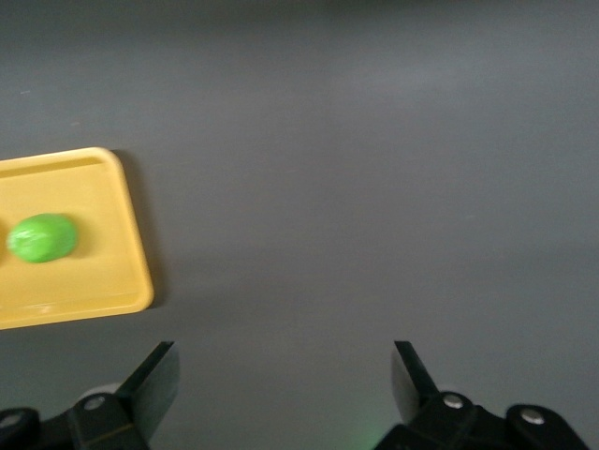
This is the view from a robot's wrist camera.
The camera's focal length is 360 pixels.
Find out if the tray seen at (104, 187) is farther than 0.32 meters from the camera yes
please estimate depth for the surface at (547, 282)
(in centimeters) About 58.7 centimeters.
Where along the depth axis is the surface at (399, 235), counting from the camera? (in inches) 22.5 inches, roughly.
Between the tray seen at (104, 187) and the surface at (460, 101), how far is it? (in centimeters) Best guess: 54.7 centimeters.
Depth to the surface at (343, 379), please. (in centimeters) About 63.0 centimeters.
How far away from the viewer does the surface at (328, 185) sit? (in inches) The surface at (328, 185) sits about 21.8 inches away.
